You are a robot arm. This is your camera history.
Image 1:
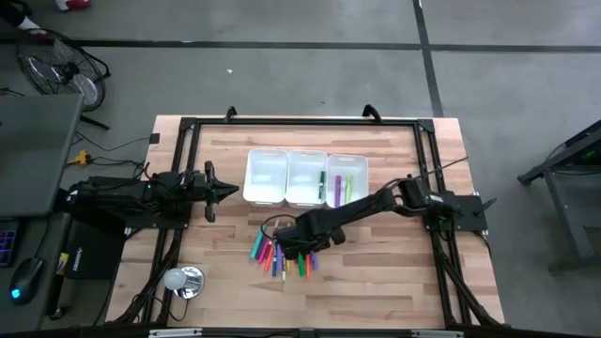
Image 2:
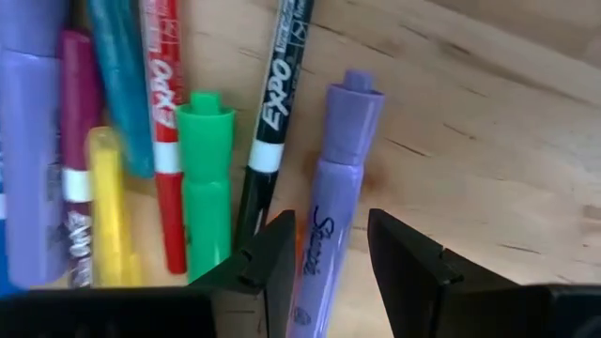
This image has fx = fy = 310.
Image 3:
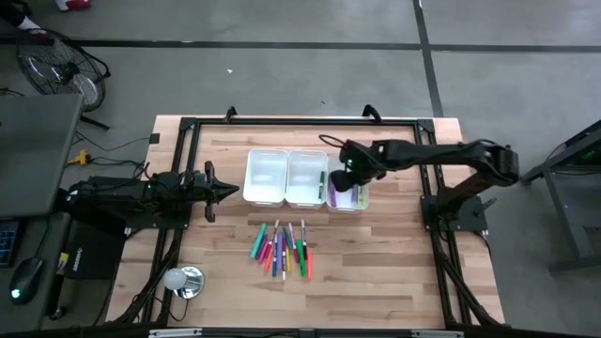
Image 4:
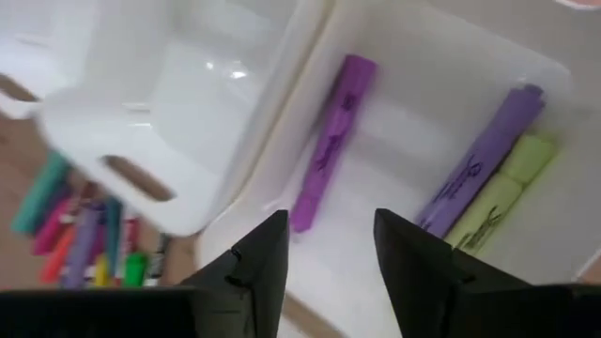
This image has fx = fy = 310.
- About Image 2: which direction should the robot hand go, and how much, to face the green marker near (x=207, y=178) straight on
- 1.7 inches to the left; 0.6 inches up.
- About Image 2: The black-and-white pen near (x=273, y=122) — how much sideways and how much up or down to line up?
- 0.8 inches to the left; 1.4 inches up.
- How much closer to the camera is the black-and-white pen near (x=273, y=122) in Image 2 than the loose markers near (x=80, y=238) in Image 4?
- 7.6 inches.
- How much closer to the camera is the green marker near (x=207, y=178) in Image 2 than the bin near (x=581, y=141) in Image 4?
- 2.4 inches.
